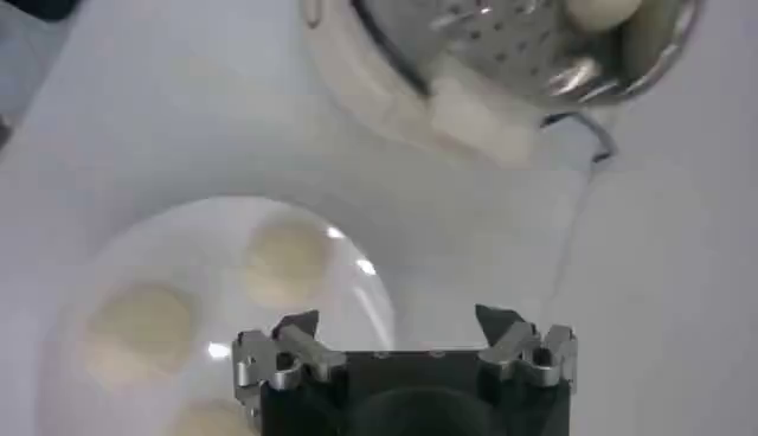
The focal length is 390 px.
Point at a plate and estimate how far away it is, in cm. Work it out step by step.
Position in the image: (182, 250)
Endpoints: (156, 217), (232, 410)
Size in the image = sqrt((232 - 156)^2 + (410 - 217)^2) = 207 px
Actual size ≈ 19.5 cm
Distance = focal length * actual size / size in the image = 390 * 19.5 / 207 = 36.7 cm
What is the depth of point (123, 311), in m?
0.332
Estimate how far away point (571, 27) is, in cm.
33.2
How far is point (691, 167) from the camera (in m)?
0.616
